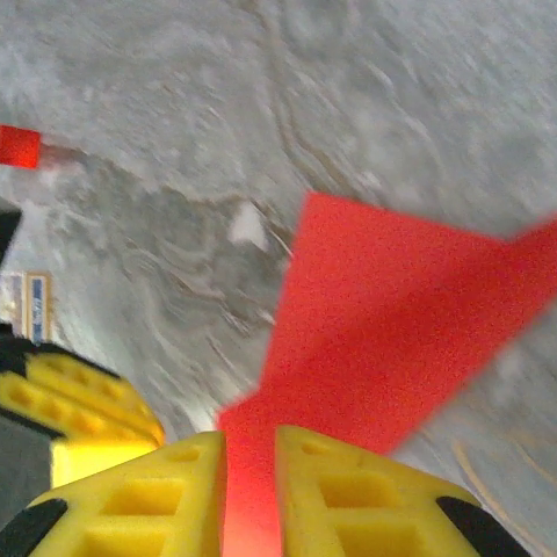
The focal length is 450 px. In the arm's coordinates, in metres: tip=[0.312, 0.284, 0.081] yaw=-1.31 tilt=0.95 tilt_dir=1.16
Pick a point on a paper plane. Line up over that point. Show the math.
Paper plane: pixel (396, 313)
Spot straight below the gripper: (401, 408)
Gap right in the picture: about 0.000 m
Gap up in the picture: about 0.028 m
Picture right, in the arm's axes = (cos(yaw), sin(yaw)) = (cos(-1.31), sin(-1.31)) = (0.258, -0.966)
Picture up, in the arm's axes = (-sin(yaw), cos(yaw)) = (0.966, 0.258)
Move = gap right * picture right + gap up * picture up = 0.000 * (0.258, -0.966) + 0.028 * (0.966, 0.258) = (0.027, 0.007) m
Target = tip + move = (0.312, 0.284) + (0.027, 0.007) = (0.339, 0.291) m
Length of the move = sqrt(0.027^2 + 0.007^2) = 0.028 m
Lined up before the move (within 0.02 m)? 0.028 >= 0.02, so no
